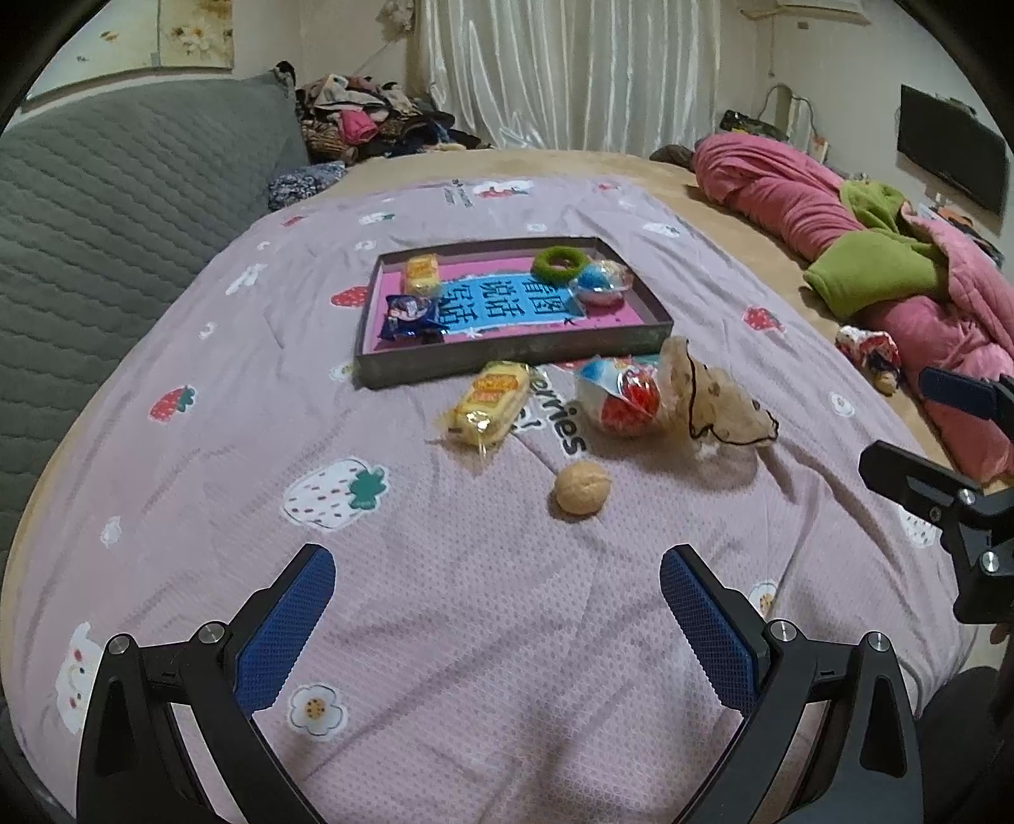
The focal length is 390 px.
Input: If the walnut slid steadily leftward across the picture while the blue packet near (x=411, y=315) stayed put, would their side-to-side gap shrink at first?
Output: Yes.
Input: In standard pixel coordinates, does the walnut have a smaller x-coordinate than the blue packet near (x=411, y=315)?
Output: No.
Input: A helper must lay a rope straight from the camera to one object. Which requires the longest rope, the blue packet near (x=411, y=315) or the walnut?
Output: The blue packet.
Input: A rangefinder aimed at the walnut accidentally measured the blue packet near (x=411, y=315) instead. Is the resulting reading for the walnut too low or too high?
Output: Too high.
